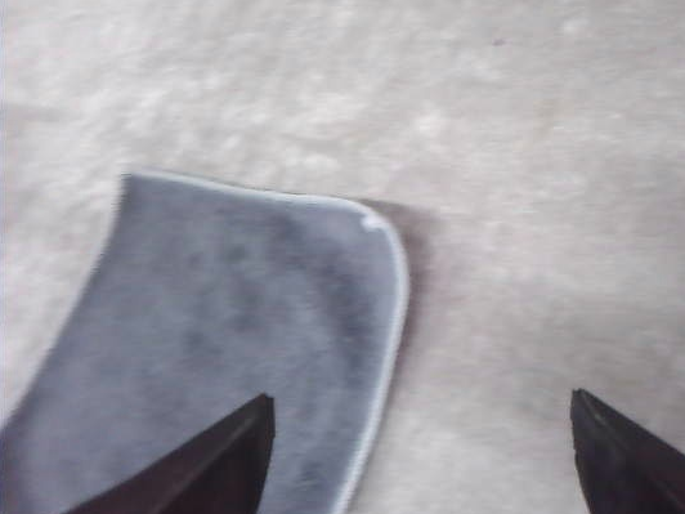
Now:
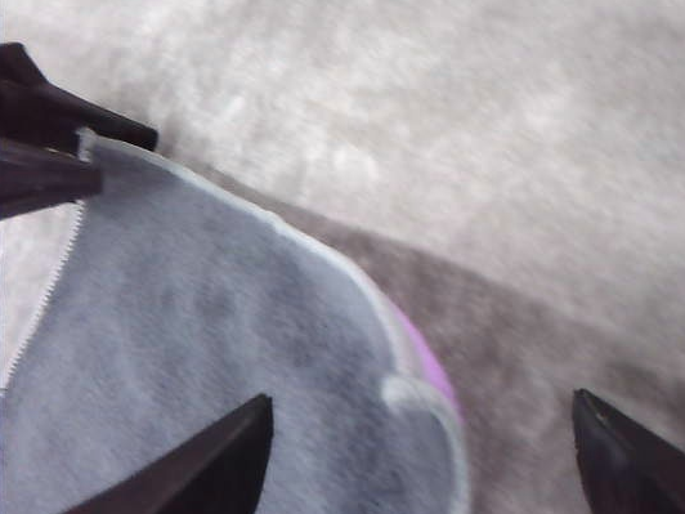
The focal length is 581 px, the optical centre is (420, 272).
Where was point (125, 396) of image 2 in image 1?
[166, 323]
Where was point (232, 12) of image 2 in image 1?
[220, 89]
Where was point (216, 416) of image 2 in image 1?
[242, 312]
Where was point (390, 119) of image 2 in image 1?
[339, 137]
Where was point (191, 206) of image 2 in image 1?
[204, 204]
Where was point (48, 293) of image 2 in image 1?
[80, 281]
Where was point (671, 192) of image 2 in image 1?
[482, 150]
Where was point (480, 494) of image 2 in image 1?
[408, 297]
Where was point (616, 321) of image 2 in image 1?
[464, 207]
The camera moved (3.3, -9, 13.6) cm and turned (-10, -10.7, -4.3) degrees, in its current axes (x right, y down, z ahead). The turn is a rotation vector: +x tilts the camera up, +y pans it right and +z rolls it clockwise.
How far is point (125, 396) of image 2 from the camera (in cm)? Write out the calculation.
In image 1: (166, 323)
Lens distortion: small
With the camera's turn undone = (166, 323) rotated by (10, 10.7, 4.3) degrees = (287, 207)
Shift in y = 207 - 396 = -189 px
Pixels from centre = 207 - 272 = -65 px
Depth = (focal length * move down - pixels from centre * move ahead) / shift = (581 * (-9) - (-65) * 13.6) / (-189) = (-5229 - (-884)) / (-189) = -4345 / (-189) = 23.0 cm
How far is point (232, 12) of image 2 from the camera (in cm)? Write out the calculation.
In image 1: (220, 89)
Lens distortion: small
With the camera's turn undone = (220, 89) rotated by (10, 10.7, 4.3) degrees = (344, -30)
Shift in x = 344 - 232 = 112 px
Pixels from centre = 344 - 420 = -76 px
Depth = (focal length * move right - pixels from centre * move ahead) / shift = (581 * 3.3 - (-76) * 13.6) / 112 = (1917.3 - (-1033.6)) / 112 = 2950.9 / 112 = 26.3 cm
